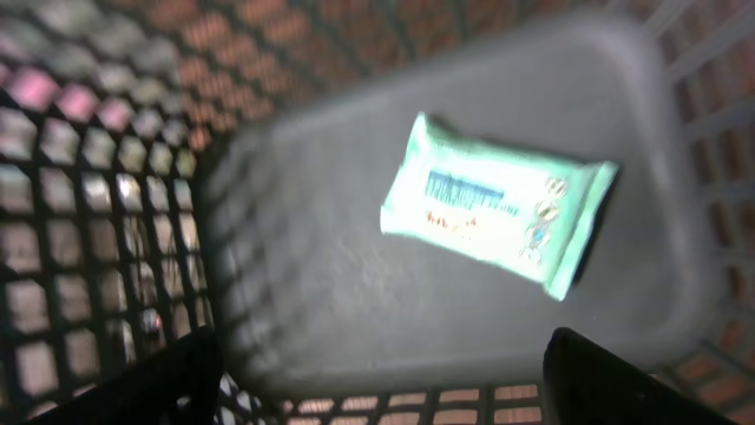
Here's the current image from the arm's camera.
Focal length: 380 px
Relative to my fingers, the basket at (100, 145) is on my left.
Compared with the jaws, the pale green packet at (499, 202) is off to the right.
The along-axis distance from the fingertips to the pale green packet at (499, 202) works out to 16.8 centimetres.
The vertical component of the basket at (100, 145)'s offset from the gripper axis, in the wrist image, is 0.5 centimetres up.
The approach depth from the fingertips to the basket at (100, 145) is about 16.2 centimetres.
